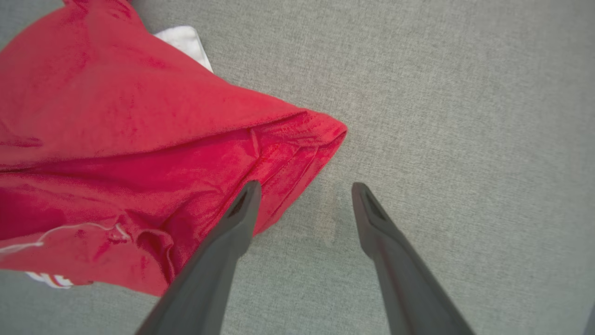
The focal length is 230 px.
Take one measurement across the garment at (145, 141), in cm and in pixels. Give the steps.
Actual size ≈ 15.6 cm
Edge pixels: (68, 278), (192, 59)
Size in the image = sqrt((192 - 68)^2 + (278 - 59)^2) = 252 px
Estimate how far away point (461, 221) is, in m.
0.162
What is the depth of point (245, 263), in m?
0.160
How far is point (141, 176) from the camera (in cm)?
14.2
